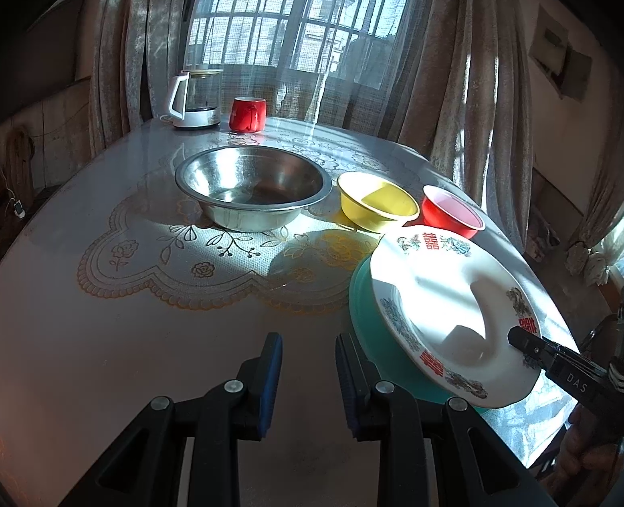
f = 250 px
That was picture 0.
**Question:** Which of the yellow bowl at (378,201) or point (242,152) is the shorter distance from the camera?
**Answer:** point (242,152)

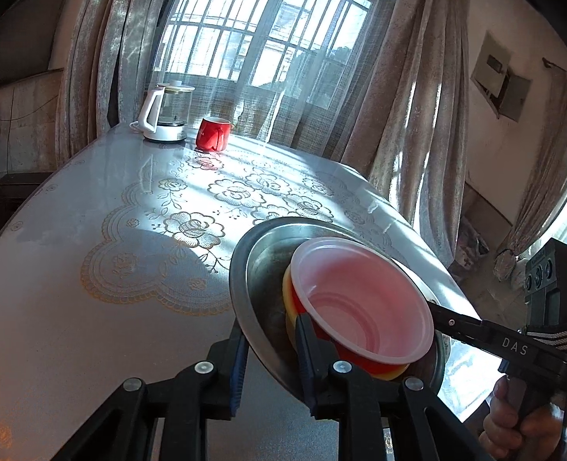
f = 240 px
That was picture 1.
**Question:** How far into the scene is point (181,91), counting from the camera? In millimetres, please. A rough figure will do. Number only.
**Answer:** 542

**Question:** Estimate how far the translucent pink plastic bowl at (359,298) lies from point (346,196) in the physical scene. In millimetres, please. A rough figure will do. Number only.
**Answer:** 532

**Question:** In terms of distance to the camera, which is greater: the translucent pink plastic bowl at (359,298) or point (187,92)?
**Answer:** point (187,92)

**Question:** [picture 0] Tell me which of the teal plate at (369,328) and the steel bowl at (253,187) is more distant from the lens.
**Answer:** steel bowl

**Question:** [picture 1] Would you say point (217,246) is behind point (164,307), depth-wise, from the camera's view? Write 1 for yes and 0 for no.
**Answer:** 1

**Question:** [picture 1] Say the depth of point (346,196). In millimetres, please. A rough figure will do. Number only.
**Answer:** 679

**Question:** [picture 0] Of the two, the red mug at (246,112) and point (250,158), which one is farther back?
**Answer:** red mug at (246,112)

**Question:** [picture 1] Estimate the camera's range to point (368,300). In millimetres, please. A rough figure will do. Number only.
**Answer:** 184

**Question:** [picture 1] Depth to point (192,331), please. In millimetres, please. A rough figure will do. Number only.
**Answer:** 207

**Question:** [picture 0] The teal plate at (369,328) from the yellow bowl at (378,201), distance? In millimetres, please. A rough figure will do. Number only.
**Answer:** 236

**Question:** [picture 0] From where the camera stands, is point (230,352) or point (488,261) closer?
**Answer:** point (230,352)

